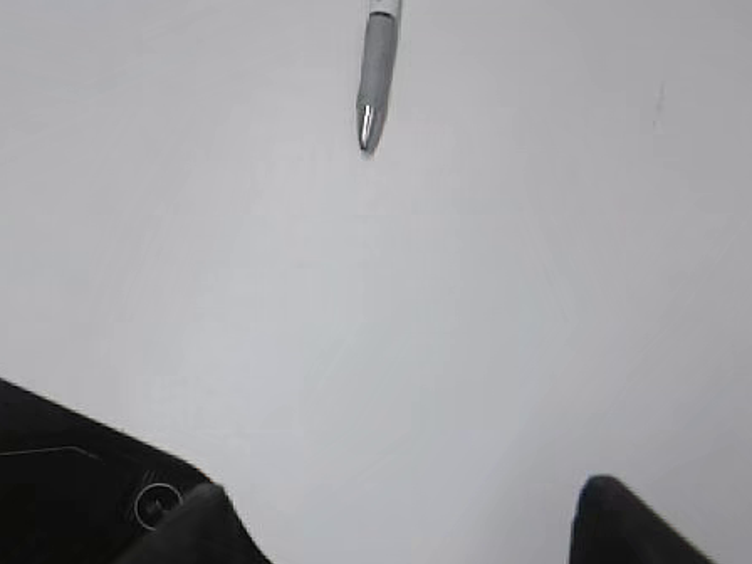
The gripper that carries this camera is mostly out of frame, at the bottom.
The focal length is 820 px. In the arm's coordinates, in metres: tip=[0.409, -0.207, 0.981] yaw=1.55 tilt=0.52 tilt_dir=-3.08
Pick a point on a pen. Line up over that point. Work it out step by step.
Pen: at (380, 71)
Going straight down, the gripper lands at: (421, 484)
Error right in the image ≈ -0.015 m
Error up in the image ≈ 0.161 m
Image right, in the arm's axes = (cos(yaw), sin(yaw)) = (cos(1.55), sin(1.55)) = (0.021, 1.000)
Image up, in the arm's axes = (-sin(yaw), cos(yaw)) = (-1.000, 0.021)
Move = error right × image right + error up × image up = -0.015 × (0.021, 1.000) + 0.161 × (-1.000, 0.021) = (-0.161, -0.012) m
Target = tip + move = (0.409, -0.207) + (-0.161, -0.012) = (0.248, -0.219) m
Length of the move = √((-0.161)² + (-0.012)²) = 0.161 m
Already lined up (within 0.02 m)? 0.161 ≥ 0.02, so no
